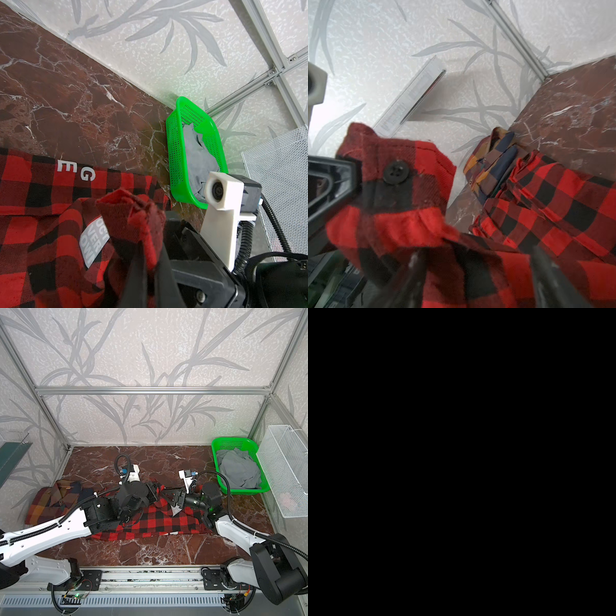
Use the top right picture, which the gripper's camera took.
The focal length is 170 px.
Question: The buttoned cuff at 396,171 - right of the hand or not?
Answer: No

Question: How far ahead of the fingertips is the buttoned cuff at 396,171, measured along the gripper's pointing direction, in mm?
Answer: 15 mm

